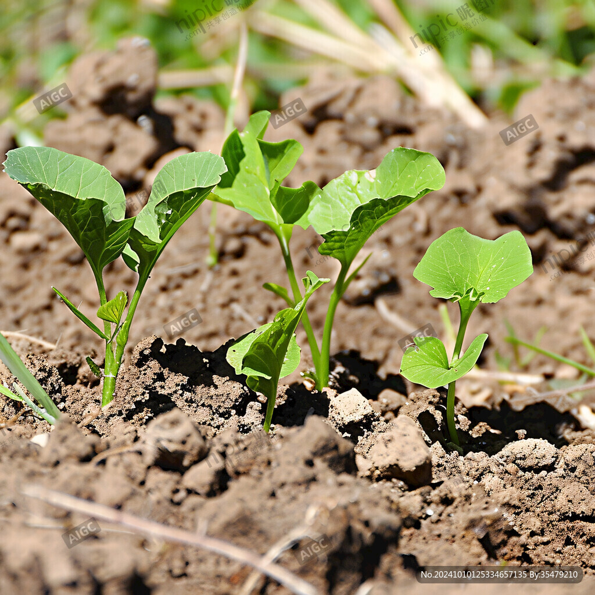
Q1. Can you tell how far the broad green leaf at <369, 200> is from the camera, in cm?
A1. I'd estimate 27.5 cm.

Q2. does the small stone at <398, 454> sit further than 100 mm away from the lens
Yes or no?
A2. yes

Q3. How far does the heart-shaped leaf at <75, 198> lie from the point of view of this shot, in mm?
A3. Roughly 254 mm.

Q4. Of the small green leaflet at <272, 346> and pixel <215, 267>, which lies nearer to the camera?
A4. Pretty sure it's the small green leaflet at <272, 346>.

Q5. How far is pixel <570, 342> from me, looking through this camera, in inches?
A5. I'd estimate 15.3 in.

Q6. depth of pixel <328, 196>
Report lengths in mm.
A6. Depth: 288 mm.

